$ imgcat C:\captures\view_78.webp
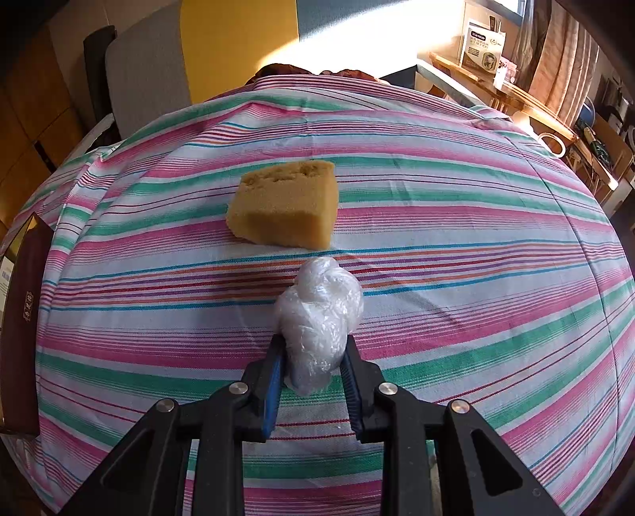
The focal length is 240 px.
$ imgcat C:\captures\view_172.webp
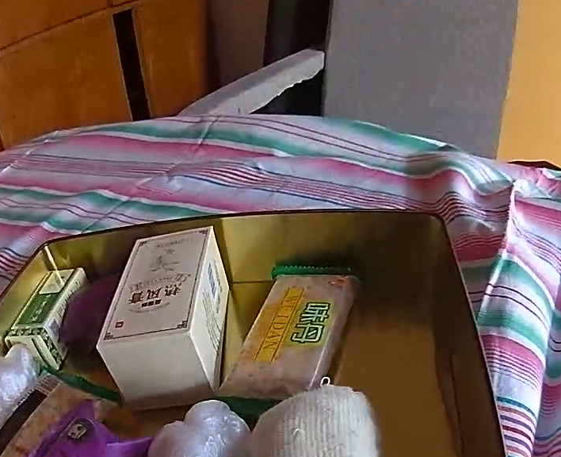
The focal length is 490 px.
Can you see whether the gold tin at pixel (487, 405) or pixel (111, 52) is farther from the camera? Pixel (111, 52).
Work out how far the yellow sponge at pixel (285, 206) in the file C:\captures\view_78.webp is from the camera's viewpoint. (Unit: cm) 13.1 centimeters.
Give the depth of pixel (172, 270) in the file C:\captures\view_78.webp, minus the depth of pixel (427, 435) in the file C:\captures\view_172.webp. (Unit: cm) -5.5 centimeters.
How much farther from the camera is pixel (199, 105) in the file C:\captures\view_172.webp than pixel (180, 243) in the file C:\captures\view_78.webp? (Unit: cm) 58.9 centimeters.
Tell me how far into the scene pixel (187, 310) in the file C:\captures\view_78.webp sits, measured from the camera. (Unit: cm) 14.2 centimeters.
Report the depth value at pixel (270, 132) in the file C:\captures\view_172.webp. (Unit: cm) 51.6 centimeters.
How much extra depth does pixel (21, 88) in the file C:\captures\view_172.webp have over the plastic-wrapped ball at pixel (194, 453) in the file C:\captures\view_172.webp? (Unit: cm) 73.1 centimeters.
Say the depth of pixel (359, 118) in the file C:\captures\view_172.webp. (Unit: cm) 100.6 centimeters.
